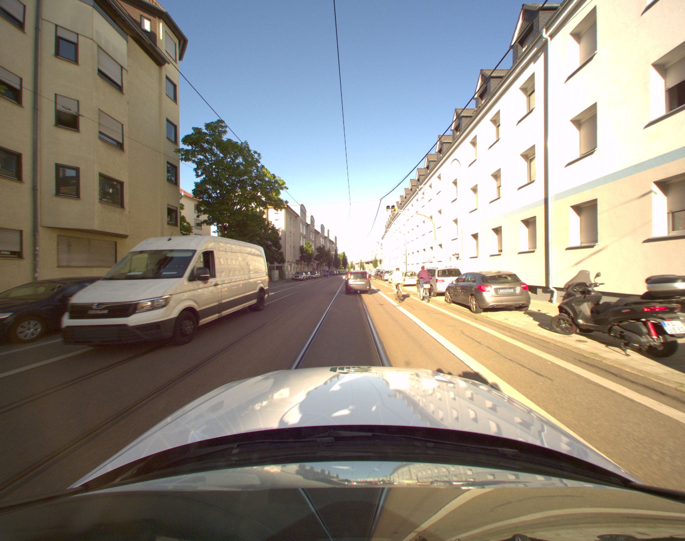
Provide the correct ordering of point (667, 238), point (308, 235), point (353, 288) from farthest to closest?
point (308, 235), point (353, 288), point (667, 238)

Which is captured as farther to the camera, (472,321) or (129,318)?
(472,321)

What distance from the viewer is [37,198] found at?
9546 millimetres

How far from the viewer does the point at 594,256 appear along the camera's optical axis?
27.8ft

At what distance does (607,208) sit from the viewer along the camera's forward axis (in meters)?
8.02

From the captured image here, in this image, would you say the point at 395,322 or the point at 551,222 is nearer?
the point at 395,322

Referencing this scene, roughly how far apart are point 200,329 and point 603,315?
8.42m

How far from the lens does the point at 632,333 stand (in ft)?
14.5

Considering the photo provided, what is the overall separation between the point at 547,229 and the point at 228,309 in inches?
485

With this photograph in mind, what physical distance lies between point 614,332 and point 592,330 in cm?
122

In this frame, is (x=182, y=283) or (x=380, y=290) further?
(x=380, y=290)

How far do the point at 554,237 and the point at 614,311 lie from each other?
666 cm

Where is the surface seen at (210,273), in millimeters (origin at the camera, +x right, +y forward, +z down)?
(-3335, 6231, 112)

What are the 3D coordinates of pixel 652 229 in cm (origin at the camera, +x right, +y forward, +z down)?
(817, 685, -104)

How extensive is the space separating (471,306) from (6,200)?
1658 cm

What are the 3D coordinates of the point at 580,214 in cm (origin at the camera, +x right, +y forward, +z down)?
(852, 934, -195)

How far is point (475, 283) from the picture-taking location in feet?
29.7

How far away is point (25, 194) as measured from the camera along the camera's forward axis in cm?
928

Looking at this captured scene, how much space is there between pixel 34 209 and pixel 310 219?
55.8 meters

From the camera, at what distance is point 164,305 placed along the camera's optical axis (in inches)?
208

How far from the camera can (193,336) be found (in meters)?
5.76

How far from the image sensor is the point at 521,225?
477 inches

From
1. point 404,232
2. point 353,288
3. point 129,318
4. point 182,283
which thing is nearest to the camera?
point 129,318
